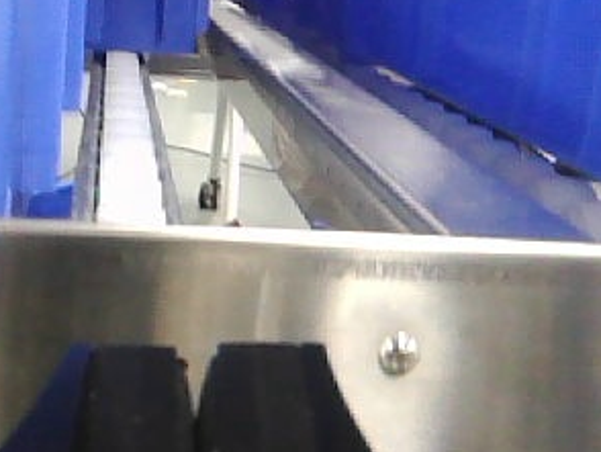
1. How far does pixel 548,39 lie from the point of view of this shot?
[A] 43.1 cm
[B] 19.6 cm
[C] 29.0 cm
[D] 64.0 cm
A
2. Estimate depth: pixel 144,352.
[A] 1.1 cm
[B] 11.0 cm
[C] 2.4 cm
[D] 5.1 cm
B
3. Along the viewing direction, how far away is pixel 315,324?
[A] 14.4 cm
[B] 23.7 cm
B
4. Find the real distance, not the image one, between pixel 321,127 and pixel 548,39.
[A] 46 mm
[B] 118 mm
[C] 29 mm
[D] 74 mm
B
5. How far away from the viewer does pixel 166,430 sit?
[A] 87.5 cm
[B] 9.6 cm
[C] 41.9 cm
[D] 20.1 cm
B
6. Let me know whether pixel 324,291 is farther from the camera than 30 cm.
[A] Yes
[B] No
B
